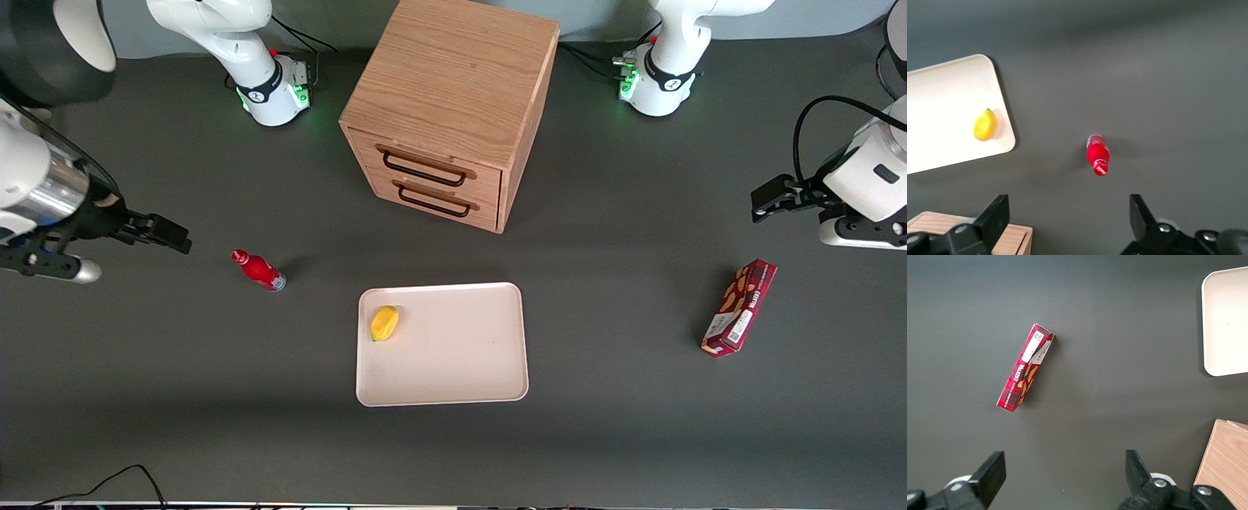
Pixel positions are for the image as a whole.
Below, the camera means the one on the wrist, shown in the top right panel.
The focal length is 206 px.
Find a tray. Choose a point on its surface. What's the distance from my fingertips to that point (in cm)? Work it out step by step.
Where the fingertips would meet: pixel (1066, 198), depth: about 15.5 cm
Tray: pixel (939, 101), depth: about 53.9 cm
Ahead = object depth - fingertip depth = 53.9 - 15.5 = 38.4 cm
Right of the fingertips: about -36.3 cm
Down from the fingertips: about -12.3 cm
Total distance = sqrt(ahead^2 + right^2 + down^2) = sqrt(38.4^2 + (-36.3)^2 + (-12.3)^2) = 54.3 cm
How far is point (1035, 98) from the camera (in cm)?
53.5
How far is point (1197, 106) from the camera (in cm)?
53.4
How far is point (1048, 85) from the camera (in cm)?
52.9
